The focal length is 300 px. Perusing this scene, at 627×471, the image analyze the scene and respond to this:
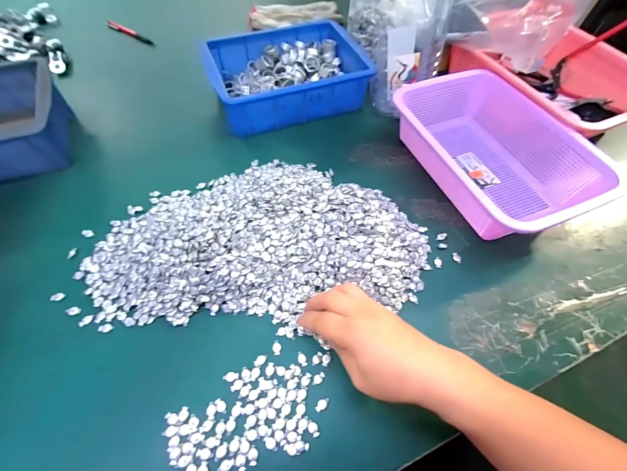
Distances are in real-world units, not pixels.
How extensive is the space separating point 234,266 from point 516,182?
1.329 feet

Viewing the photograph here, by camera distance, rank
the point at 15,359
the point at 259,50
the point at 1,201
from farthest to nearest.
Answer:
the point at 259,50, the point at 1,201, the point at 15,359

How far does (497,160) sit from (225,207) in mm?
400

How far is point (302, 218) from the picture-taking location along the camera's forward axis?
0.369 m

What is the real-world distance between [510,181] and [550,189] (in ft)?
0.167

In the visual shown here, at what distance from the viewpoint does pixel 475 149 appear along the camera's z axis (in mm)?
459

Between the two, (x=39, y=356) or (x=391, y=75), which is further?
(x=391, y=75)

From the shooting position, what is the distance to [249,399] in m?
0.281

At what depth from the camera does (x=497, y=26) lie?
53.4cm

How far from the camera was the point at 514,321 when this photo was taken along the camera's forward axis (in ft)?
1.082

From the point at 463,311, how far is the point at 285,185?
25.7 centimetres

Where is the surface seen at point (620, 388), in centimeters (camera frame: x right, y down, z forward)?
(91.7, 45.9, 89.3)

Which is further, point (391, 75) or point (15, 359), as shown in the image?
point (391, 75)

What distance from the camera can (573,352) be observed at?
12.36 inches

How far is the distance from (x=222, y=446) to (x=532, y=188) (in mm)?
503

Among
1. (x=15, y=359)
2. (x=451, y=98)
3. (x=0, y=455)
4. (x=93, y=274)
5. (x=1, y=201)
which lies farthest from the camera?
(x=451, y=98)

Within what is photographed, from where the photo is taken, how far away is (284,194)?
37.7 cm

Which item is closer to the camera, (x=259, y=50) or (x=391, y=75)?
(x=391, y=75)

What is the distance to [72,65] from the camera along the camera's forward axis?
1.798 feet

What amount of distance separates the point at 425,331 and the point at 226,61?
52.1 centimetres

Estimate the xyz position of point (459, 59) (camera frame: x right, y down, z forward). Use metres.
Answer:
(0.259, -0.312, 0.530)

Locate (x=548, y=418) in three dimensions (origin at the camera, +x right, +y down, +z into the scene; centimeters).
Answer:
(17.1, 13.4, 21.8)

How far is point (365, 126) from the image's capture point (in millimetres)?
491
